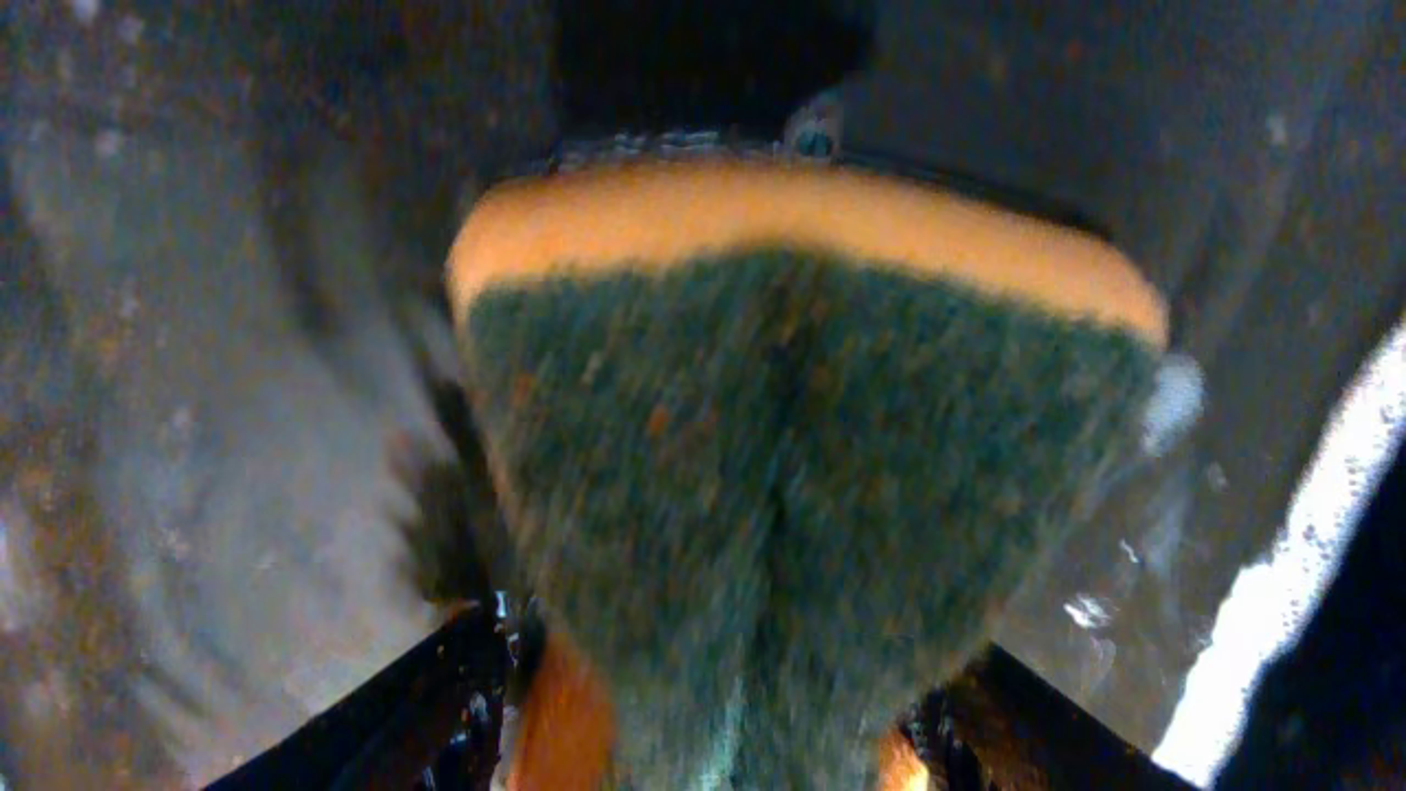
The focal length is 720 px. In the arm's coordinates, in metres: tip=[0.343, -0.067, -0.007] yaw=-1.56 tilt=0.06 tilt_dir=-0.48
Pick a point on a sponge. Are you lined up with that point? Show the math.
Sponge: pixel (807, 361)
Where the gripper would land: (701, 649)
Error right in the image ≈ 0.007 m
Error up in the image ≈ 0.051 m
Image right, in the arm's axes = (cos(yaw), sin(yaw)) = (cos(-1.56), sin(-1.56)) = (0.011, -1.000)
Image up, in the arm's axes = (-sin(yaw), cos(yaw)) = (1.000, 0.011)
Move = error right × image right + error up × image up = 0.007 × (0.011, -1.000) + 0.051 × (1.000, 0.011) = (0.051, -0.006) m
Target = tip + move = (0.343, -0.067) + (0.051, -0.006) = (0.394, -0.073) m
Length of the move = √(0.051² + (-0.006)²) = 0.051 m
Lined up (within 0.02 m)? 0.051 ≥ 0.02, so no
